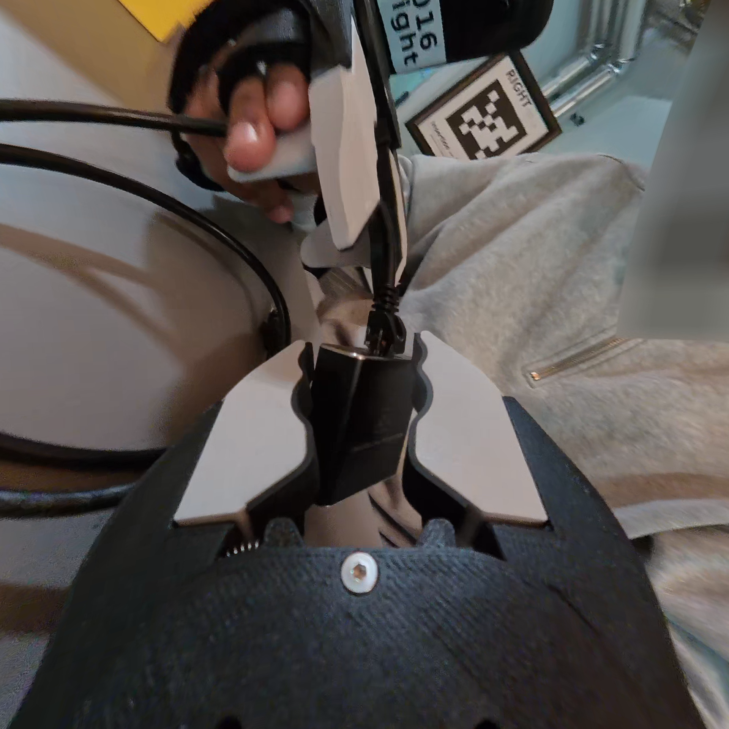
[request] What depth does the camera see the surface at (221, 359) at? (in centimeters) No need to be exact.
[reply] 16 cm from the camera.
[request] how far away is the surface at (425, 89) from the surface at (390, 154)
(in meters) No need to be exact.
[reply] My estimate is 3.22 m.
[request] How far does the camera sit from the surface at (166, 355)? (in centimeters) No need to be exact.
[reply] Approximately 13 cm.
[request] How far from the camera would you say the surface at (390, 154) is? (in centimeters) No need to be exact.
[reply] Looks like 16 cm.
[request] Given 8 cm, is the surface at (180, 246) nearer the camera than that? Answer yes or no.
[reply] No
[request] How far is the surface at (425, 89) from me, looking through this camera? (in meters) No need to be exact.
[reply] Roughly 2.51 m.
